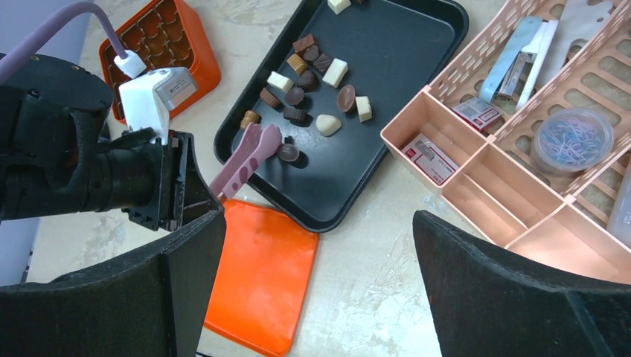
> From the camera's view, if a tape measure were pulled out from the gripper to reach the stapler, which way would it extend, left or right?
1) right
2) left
1) right
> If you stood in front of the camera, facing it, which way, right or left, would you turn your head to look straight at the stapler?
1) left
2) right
1) left
